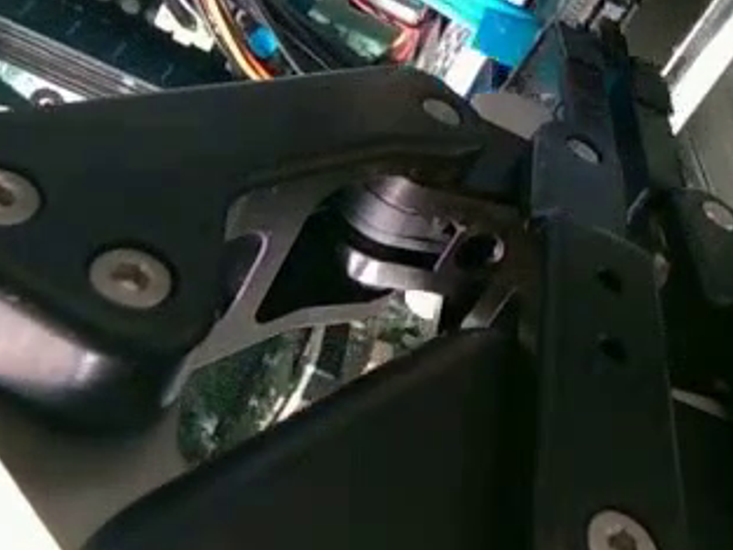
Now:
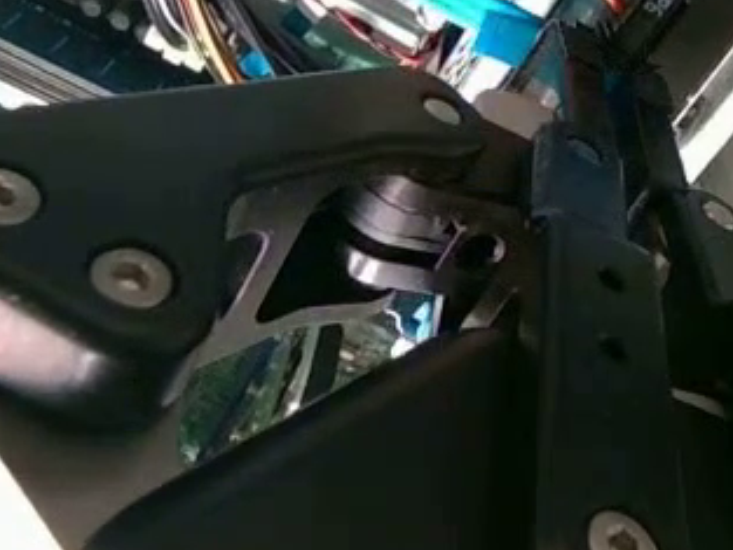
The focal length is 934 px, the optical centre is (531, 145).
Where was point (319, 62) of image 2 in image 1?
[325, 36]
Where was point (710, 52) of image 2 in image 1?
[694, 3]
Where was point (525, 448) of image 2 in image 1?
on the gripper
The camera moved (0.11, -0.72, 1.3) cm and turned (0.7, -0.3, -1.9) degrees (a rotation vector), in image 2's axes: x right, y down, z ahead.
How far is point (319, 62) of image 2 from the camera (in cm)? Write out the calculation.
In image 1: (325, 36)
Lens distortion: small
Corrected for the turn = (325, 36) rotated by (-0.7, 0.3, 1.9) degrees = (334, 41)
Shift in y = 41 - 62 = -21 px
Pixels from centre = 41 - 145 = -104 px
Depth = (focal length * move down - pixels from centre * move ahead) / shift = (934 * (-0.72) - (-104) * 1.3) / (-21) = (-672.48 - (-135.2)) / (-21) = -537.28 / (-21) = 25.6 cm
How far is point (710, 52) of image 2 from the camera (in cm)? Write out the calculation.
In image 1: (694, 3)
Lens distortion: small
Corrected for the turn = (694, 3) rotated by (-0.7, 0.3, 1.9) degrees = (703, 20)
Shift in y = 20 - 52 = -32 px
Pixels from centre = 20 - 145 = -125 px
Depth = (focal length * move down - pixels from centre * move ahead) / shift = (934 * (-0.72) - (-125) * 1.3) / (-32) = (-672.48 - (-162.5)) / (-32) = -509.98 / (-32) = 15.9 cm
